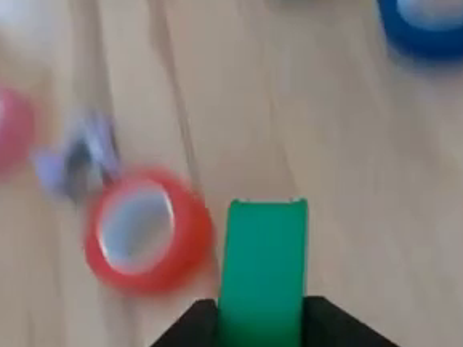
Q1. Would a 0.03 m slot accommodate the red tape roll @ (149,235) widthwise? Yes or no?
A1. No.

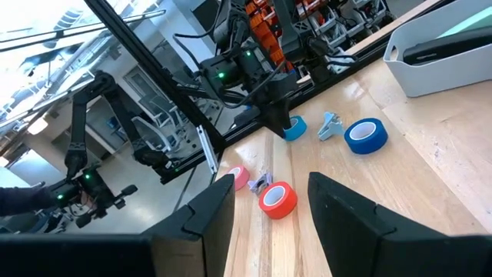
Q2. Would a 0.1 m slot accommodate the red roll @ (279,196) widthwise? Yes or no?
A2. Yes.

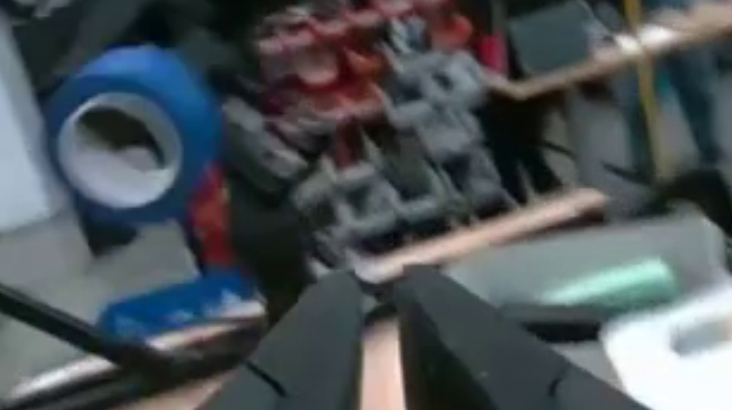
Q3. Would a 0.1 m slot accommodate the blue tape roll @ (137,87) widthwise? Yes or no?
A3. Yes.

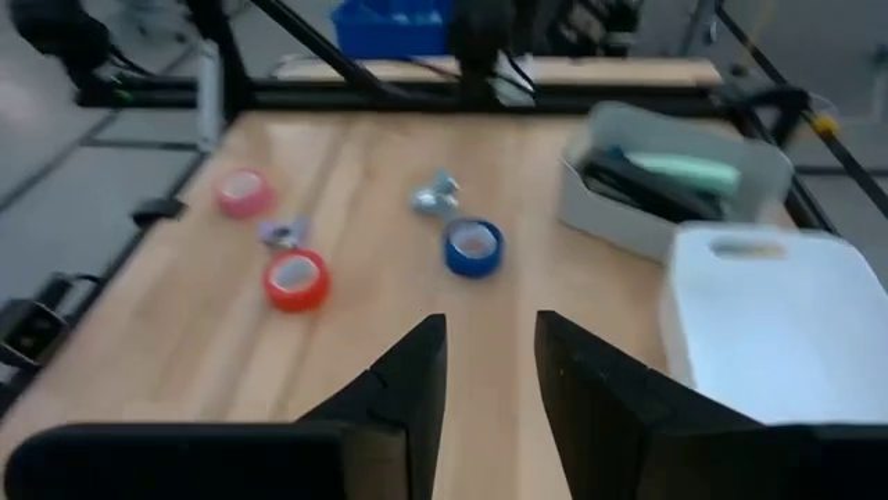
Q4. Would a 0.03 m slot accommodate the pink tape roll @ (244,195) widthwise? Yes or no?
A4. No.

